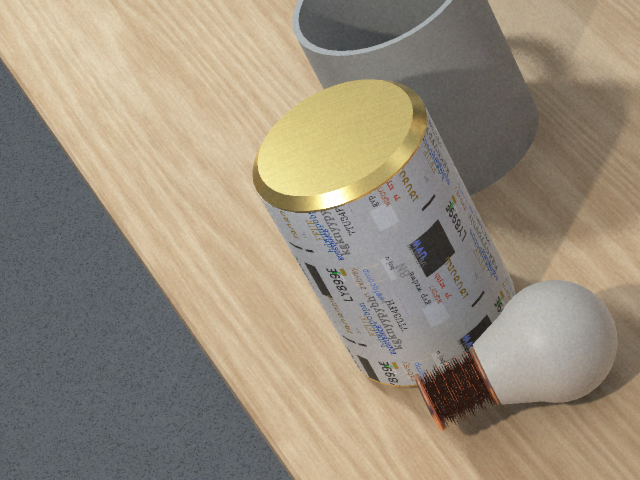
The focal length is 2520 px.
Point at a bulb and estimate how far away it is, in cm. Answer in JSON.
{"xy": [529, 354], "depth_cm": 96.0}
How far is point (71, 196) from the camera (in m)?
2.360
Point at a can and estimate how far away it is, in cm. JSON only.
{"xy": [382, 228], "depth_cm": 96.9}
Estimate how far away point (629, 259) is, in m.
1.033
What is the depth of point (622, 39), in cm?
114.1
